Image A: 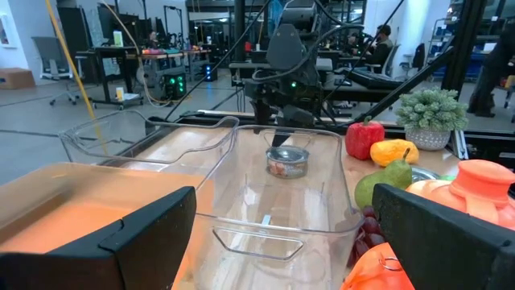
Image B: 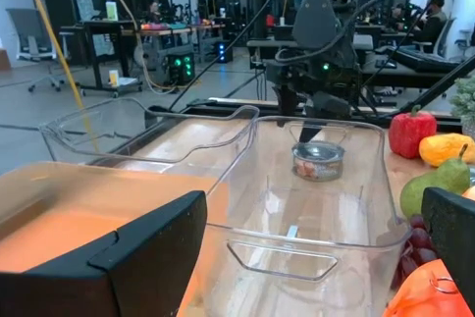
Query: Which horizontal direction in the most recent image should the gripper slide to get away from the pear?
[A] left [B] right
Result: A
